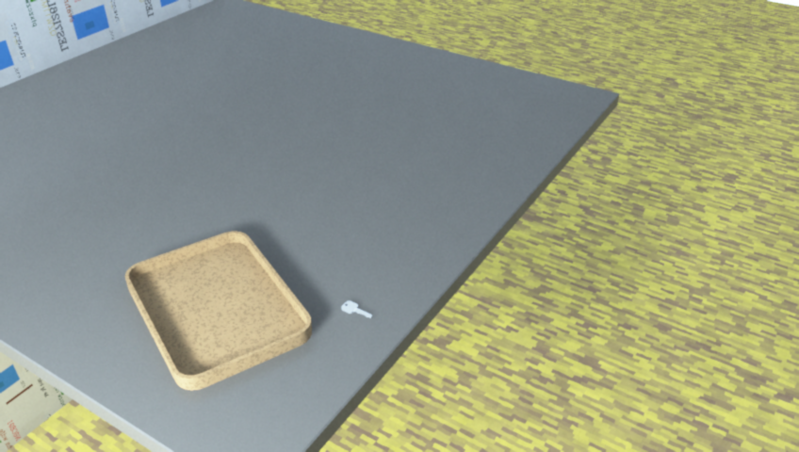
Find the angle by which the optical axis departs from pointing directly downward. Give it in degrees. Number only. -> 53
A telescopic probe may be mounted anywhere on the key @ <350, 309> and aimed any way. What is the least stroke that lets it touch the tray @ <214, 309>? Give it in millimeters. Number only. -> 49
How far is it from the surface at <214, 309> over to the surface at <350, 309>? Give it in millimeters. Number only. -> 182
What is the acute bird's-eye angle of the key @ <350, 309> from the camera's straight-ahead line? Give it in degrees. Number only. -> 57
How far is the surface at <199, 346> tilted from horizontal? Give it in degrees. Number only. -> 0
